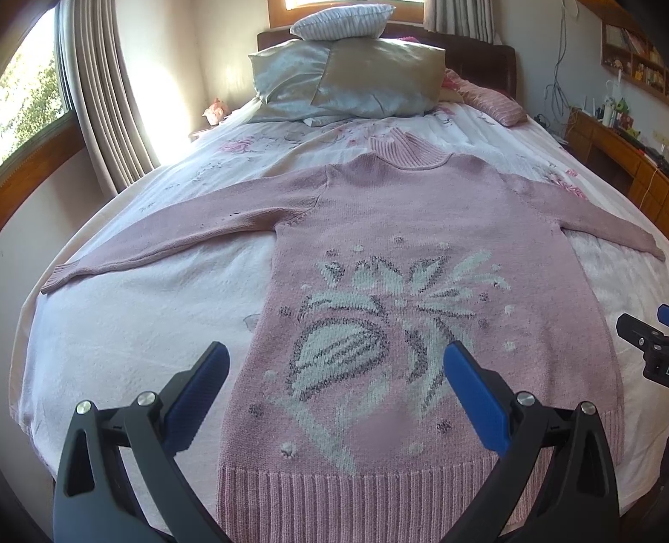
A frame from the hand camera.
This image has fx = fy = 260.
By what amount is the pink knitted sweater located at (420, 231) deeper than the surface at (157, 380)?
5.5 inches
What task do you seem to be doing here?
It looks like you are about to fold the sweater that is laid out flat.
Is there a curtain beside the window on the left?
Yes, a grey curtain hangs beside the window on the left.
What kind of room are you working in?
You are working in a bedroom.
distance from camera to the bed located at (122, 326)?
8.4 inches
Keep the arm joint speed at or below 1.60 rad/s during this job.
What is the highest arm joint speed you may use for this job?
1.60 rad/s
